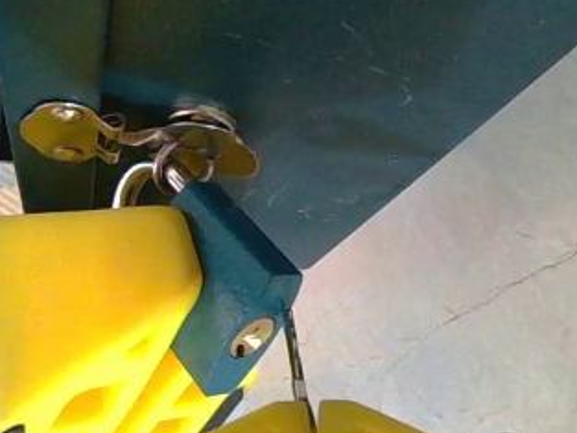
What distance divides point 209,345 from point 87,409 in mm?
20

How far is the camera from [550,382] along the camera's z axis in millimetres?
174

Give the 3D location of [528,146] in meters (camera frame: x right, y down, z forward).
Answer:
(0.056, -0.016, 0.166)

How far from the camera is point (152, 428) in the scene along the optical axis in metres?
0.126

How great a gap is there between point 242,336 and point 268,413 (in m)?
0.021

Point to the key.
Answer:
(297, 362)

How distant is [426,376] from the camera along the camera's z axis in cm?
23.4

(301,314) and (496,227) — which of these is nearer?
(496,227)

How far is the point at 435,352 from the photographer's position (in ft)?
0.741

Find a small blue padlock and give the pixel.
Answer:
(231,275)

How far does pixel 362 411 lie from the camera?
87mm

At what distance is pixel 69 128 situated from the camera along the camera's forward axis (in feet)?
0.350

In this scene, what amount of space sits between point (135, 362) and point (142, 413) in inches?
0.68

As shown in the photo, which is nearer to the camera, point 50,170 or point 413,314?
point 50,170

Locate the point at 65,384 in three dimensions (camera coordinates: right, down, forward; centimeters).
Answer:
(-3.0, 2.2, 9.9)

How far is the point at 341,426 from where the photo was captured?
0.084 m

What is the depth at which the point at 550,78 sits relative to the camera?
0.155 metres

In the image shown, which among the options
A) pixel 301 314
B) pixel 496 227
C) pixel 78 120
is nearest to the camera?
pixel 78 120
